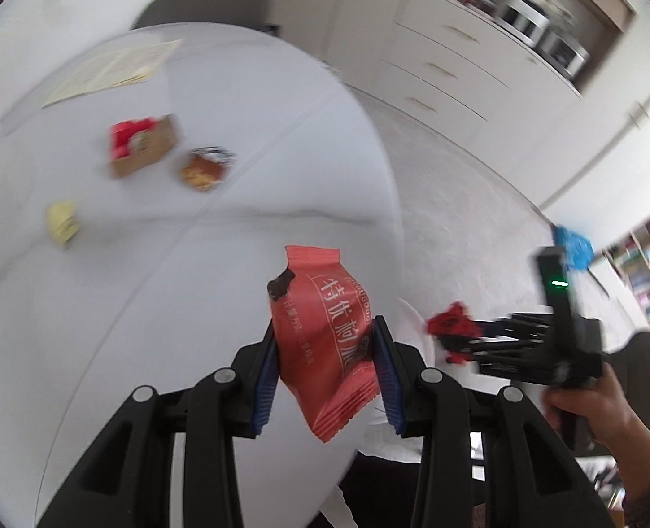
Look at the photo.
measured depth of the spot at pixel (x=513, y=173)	156 cm
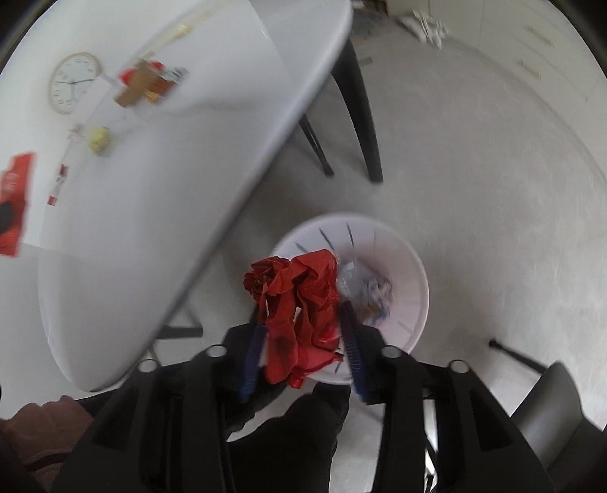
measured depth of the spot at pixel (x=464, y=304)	68 cm
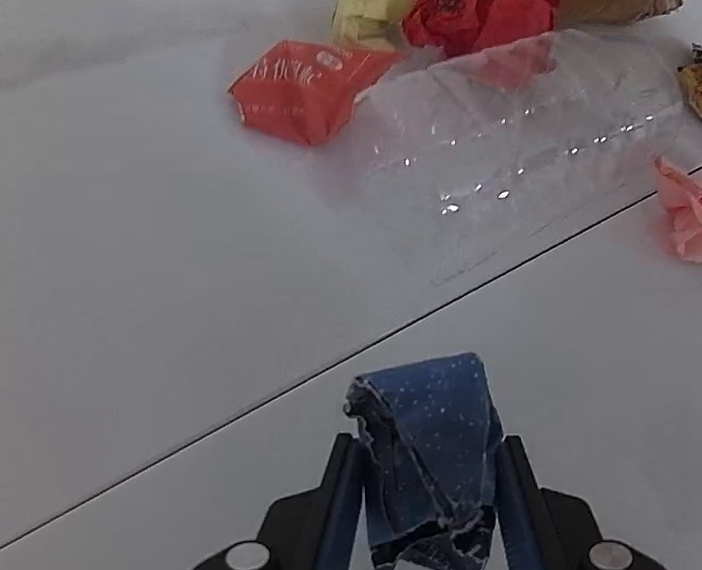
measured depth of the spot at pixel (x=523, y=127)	16 cm
